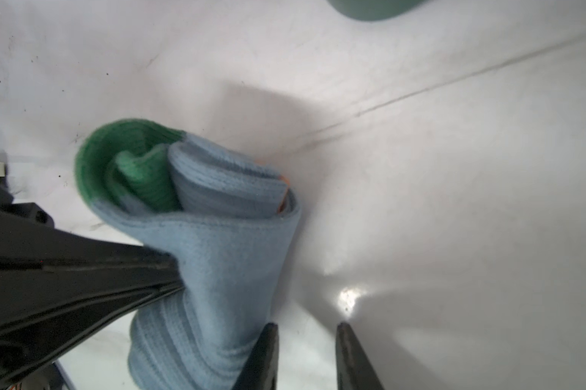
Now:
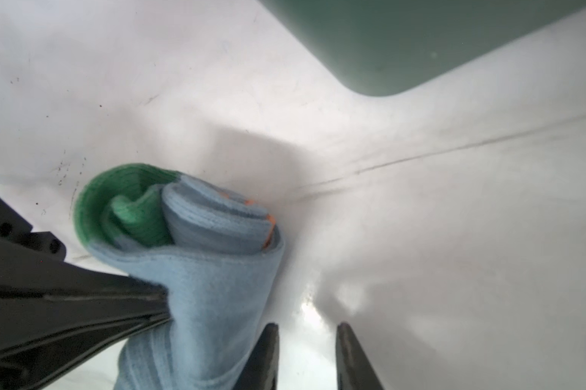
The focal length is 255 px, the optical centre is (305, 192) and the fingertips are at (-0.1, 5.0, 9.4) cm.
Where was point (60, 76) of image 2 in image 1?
[71, 49]
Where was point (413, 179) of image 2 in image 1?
[420, 116]
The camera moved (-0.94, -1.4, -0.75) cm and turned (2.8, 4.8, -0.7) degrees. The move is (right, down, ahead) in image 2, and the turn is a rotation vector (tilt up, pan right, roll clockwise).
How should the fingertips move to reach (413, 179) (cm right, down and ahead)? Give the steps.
Same point in image 1: (420, 116)
Lens distortion: small
With the camera's turn undone = (420, 116) rotated by (-2.8, -4.8, 0.7) degrees = (395, 133)
Disparity in y = 133 - 179 = -46 px
Pixels from centre = 133 - 192 = -59 px
Depth = (focal length · move down - pixels from centre · move ahead) / disparity = (255 · (-1.4) - (-59) · (-0.75)) / (-46) = (-357 - 44.25) / (-46) = -401.25 / (-46) = 8.7 cm
Right of the camera = (x - centre x) · depth / focal length = (413 - 305) · 8.7 / 255 = 3.7 cm
Down from the camera = (y - centre y) · depth / focal length = (179 - 192) · 8.7 / 255 = -0.4 cm
Offset = (right, down, depth) - fingertips = (3.7, -0.4, 8.7) - (-0.1, 5.0, 9.4) = (3.8, -5.4, -0.7) cm
Would closing now pinch that exact spot? no
